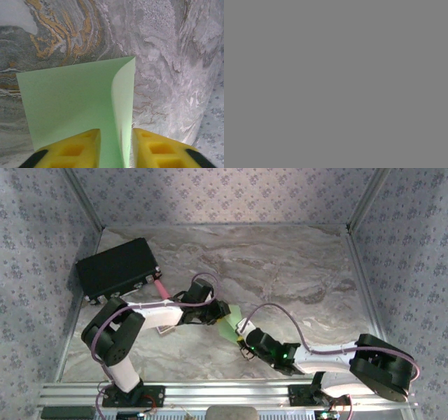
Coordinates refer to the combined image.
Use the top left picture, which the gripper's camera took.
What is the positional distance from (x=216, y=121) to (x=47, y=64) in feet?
2.233

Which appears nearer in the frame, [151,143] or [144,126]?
[151,143]

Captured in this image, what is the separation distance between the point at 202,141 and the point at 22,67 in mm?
720

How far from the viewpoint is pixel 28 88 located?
0.251 feet

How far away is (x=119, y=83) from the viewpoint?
0.407 ft

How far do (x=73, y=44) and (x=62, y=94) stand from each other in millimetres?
34

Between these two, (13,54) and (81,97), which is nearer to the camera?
(13,54)

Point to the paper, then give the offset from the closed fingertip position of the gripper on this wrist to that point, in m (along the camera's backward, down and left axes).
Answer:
(77, 101), offset (-0.006, -0.022, 0.027)

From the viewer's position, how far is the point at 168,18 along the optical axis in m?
0.158

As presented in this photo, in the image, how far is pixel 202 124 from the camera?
0.588 meters

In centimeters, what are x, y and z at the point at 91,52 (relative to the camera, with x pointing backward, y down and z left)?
(-9.9, -2.3, 1.6)

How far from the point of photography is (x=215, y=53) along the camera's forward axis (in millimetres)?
365

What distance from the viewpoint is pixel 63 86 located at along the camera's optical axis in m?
0.089

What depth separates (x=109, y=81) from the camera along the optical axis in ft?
0.370

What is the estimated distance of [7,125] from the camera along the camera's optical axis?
0.247 ft

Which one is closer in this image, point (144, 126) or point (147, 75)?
point (147, 75)

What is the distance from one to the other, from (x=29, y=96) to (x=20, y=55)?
0.023 meters

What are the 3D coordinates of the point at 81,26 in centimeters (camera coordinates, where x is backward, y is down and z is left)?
(-8.9, -3.7, 2.1)
